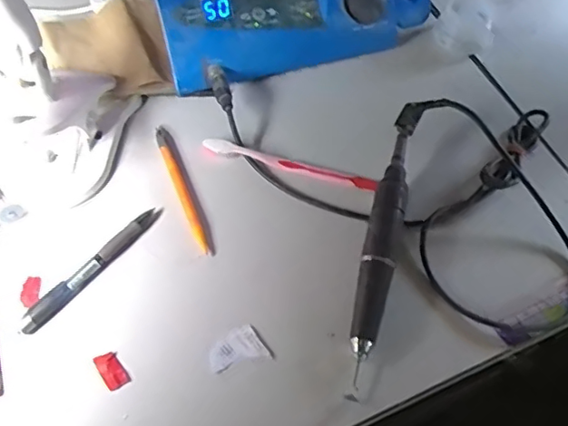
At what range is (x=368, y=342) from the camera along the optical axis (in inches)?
15.87

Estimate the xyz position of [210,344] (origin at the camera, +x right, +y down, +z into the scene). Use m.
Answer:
(-0.054, 0.097, 0.421)

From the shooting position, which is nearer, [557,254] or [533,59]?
[557,254]

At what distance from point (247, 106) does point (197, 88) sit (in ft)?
0.17

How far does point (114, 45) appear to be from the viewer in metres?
0.54

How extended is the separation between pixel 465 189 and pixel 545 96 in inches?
5.04

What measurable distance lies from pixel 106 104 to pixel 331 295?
0.26m

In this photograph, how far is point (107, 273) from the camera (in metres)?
0.45

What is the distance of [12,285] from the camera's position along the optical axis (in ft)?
1.45

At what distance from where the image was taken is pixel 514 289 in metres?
0.44

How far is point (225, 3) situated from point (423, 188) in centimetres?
23.0

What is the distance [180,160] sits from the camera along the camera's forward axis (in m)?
0.49

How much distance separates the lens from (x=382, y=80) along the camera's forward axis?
0.53 metres

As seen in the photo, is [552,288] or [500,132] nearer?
[552,288]

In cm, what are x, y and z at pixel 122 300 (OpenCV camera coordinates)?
(-12.3, 6.7, 43.6)

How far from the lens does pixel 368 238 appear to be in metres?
0.43

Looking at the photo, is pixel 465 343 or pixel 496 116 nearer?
pixel 465 343

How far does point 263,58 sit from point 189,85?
0.235ft

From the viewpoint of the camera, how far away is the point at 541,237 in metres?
0.45

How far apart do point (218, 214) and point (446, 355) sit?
20.7cm

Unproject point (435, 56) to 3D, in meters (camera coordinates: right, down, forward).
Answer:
(0.142, -0.147, 0.537)
